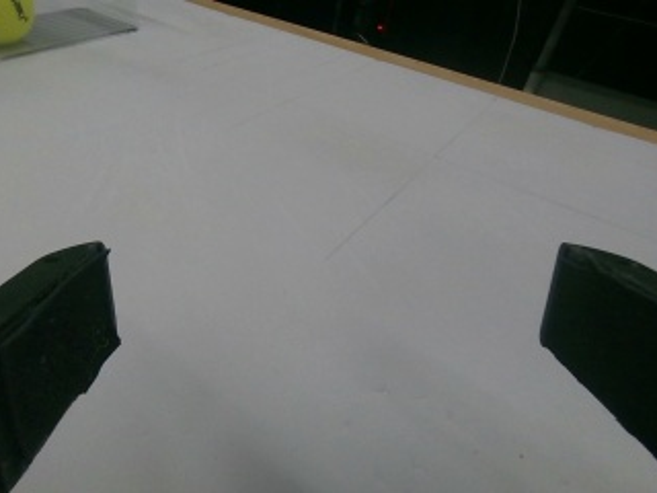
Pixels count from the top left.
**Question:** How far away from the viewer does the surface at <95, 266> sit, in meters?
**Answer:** 0.078 m

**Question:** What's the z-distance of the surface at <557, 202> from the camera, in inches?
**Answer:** 11.0 in

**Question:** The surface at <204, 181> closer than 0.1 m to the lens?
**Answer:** no

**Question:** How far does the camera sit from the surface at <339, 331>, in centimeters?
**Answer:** 17.8 cm

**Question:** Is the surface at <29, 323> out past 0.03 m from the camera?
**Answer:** yes

